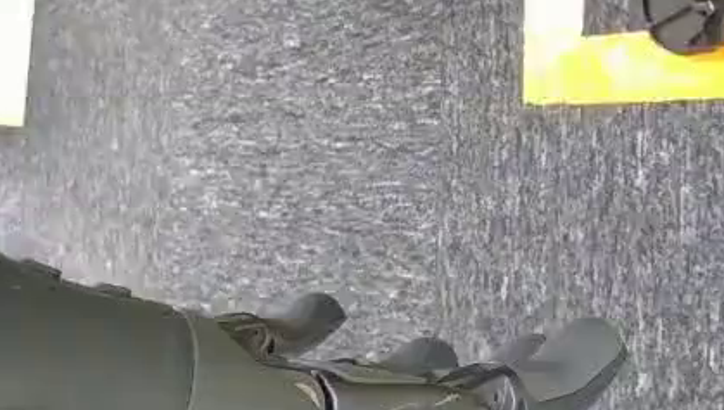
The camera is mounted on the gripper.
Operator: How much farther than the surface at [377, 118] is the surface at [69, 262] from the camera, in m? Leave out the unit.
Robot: 0.452
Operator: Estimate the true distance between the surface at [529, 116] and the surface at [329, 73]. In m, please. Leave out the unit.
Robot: 0.280
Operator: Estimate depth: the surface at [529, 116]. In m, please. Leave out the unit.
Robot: 0.708
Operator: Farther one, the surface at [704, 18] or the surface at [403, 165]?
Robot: surface at [403, 165]
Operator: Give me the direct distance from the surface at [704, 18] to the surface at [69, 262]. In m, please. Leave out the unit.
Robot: 1.070
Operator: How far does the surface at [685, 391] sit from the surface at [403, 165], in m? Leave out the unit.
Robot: 0.362
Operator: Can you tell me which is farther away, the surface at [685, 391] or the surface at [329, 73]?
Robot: surface at [329, 73]
